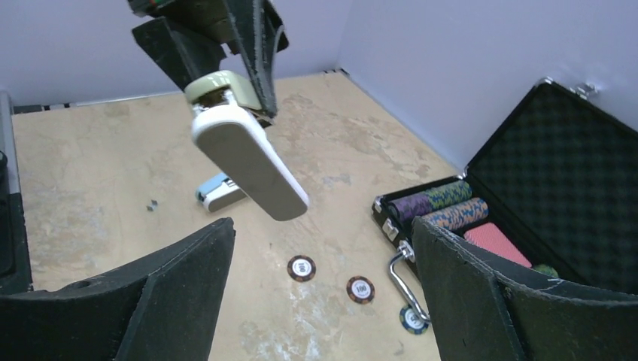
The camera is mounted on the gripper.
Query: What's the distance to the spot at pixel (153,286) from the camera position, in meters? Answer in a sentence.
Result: Relative to the camera, the spot at pixel (153,286) sits at a depth of 0.080 meters.
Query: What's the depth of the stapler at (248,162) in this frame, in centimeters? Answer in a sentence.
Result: Seen from the camera, the stapler at (248,162) lies at a depth of 17.1 centimeters.
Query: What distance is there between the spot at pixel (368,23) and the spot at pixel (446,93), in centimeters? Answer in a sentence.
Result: Taking depth into account, the spot at pixel (368,23) and the spot at pixel (446,93) are 28.9 centimeters apart.
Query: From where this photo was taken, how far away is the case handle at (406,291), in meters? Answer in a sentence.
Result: The case handle at (406,291) sits 0.447 meters from the camera.
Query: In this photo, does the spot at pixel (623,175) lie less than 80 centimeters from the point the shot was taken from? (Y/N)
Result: Y
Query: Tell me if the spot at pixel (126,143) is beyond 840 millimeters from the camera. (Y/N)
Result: N
